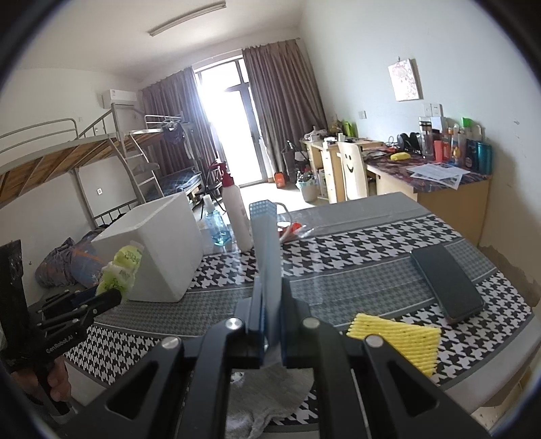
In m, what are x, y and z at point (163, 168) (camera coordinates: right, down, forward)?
(-2.126, -1.231, 3.617)

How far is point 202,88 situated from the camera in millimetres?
3100

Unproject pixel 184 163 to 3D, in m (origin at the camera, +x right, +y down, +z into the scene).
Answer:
(-1.628, -1.281, 3.577)

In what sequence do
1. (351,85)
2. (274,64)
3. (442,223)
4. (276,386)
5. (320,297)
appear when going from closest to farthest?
1. (276,386)
2. (320,297)
3. (442,223)
4. (351,85)
5. (274,64)

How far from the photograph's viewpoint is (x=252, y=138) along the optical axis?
358.3 cm

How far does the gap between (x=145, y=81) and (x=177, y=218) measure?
448.8 cm

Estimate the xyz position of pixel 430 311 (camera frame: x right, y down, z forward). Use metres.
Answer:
(0.214, 0.108, 0.200)

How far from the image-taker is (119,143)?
153.9 centimetres

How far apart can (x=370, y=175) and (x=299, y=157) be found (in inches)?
87.76

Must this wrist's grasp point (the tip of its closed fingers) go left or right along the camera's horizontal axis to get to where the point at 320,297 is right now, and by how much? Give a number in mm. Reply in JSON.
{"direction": "right", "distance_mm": 73}

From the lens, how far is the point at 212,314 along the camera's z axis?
0.304 m

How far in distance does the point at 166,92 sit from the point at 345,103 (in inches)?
126.42

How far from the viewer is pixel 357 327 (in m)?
0.204

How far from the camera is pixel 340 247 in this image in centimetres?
38.5

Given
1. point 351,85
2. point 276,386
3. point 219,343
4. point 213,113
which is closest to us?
point 219,343

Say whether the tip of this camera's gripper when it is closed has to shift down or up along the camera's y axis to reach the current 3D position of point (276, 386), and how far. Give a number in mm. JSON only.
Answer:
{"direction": "down", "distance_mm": 122}

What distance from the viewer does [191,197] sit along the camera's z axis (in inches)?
128.25

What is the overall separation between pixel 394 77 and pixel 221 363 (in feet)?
5.780

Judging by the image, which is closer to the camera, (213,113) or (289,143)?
(289,143)

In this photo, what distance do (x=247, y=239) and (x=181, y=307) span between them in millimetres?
198

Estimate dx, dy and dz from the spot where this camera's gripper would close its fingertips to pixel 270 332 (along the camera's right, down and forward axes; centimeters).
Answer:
(-0.1, 1.0, -4.2)

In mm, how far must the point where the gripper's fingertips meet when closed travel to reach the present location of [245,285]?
235

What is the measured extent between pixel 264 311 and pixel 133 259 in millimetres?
174

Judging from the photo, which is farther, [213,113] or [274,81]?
[213,113]

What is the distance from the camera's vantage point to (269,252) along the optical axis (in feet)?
0.334

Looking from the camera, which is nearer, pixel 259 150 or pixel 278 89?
pixel 278 89

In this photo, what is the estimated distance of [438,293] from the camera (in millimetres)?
204
